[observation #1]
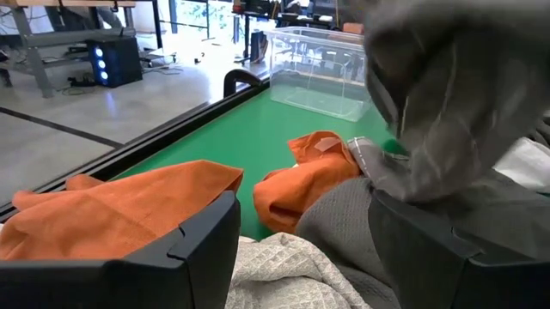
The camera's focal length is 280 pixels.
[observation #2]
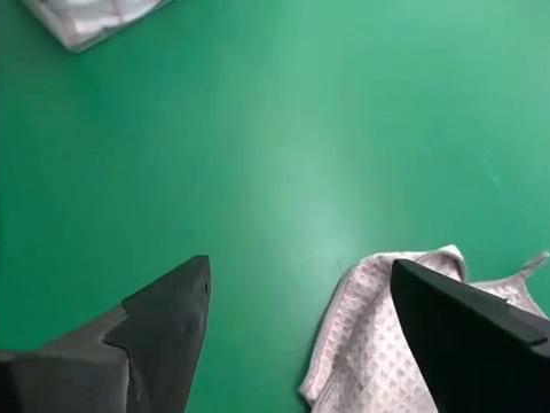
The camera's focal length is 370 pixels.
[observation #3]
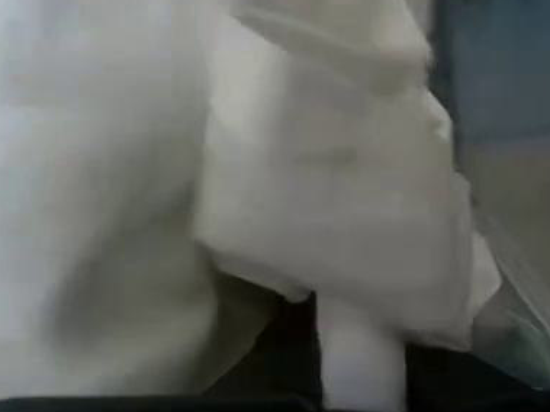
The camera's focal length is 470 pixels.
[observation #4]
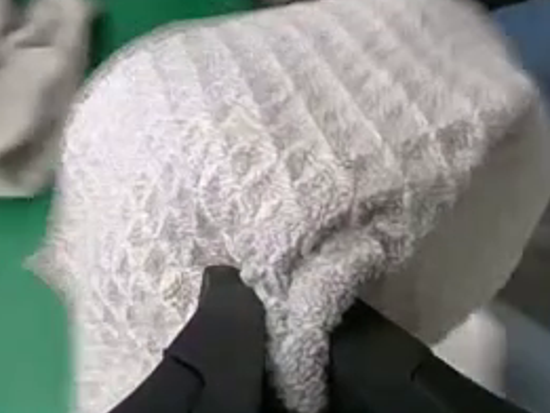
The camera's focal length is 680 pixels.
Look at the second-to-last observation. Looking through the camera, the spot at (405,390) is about 64 mm away.
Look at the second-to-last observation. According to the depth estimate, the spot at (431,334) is 75 mm from the camera.
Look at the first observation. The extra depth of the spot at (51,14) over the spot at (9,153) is 876 mm.
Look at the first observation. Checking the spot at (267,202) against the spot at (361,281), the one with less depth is the spot at (361,281).
